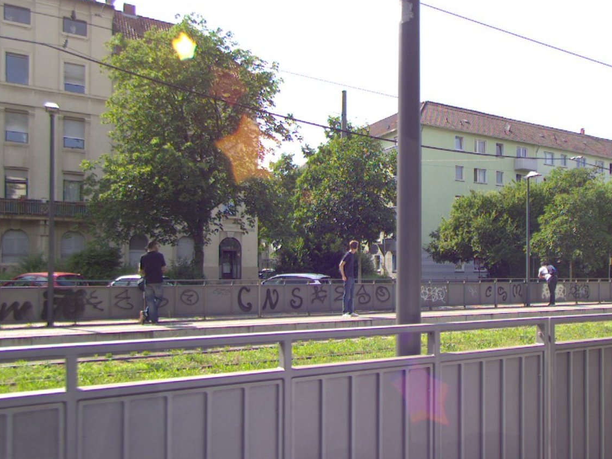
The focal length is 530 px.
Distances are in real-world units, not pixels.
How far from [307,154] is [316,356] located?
1597 inches

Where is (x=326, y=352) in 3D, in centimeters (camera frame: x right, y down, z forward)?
(37, 205, 918)

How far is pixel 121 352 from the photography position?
970 centimetres

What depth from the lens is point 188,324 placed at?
10.8 metres

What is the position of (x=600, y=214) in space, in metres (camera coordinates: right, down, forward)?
(20.92, -1.02, 36.11)

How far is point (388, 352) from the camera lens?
30.0ft

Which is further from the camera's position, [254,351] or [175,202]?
[175,202]

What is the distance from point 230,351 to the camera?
9.58 meters

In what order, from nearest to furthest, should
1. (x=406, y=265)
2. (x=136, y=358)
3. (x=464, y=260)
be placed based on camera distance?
(x=406, y=265)
(x=136, y=358)
(x=464, y=260)

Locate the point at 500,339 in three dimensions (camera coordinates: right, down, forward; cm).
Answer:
(396, 215, 1037)

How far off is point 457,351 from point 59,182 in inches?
1281

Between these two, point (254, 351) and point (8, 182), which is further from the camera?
point (8, 182)

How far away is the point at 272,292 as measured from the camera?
562 inches

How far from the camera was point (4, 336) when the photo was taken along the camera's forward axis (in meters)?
9.45

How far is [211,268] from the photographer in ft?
130

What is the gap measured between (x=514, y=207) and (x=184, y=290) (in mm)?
29724

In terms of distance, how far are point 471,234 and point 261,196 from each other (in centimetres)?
1866

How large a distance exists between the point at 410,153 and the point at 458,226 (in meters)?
37.3

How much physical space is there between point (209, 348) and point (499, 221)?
1227 inches

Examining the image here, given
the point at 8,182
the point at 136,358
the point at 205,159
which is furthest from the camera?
the point at 8,182

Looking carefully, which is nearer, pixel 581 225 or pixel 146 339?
pixel 146 339

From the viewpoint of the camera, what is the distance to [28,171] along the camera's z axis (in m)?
34.8

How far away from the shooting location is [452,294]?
55.5 feet
